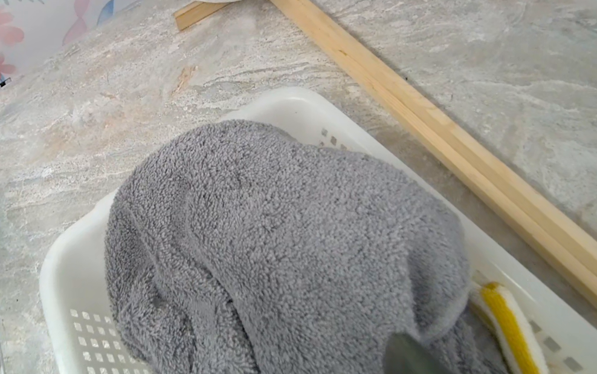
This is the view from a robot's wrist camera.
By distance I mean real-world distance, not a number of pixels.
Measured point to point, the point at (226, 224) and the point at (268, 247) are 2.7 centimeters apart.
The point at (564, 293) sits 38.2 centimeters from the camera.
Depth-wise, the point at (416, 41) exceeds the point at (268, 247) by 29.8 centimeters.
The scene depth at the point at (210, 286) is 23.0 centimeters.
Between the point at (564, 293) and the point at (416, 41), the distance is 27.2 centimeters.
Relative to the camera, the point at (226, 224) sits at a depth of 22.4 centimeters.
The camera sees the point at (422, 264) at a depth of 22.0 centimeters.
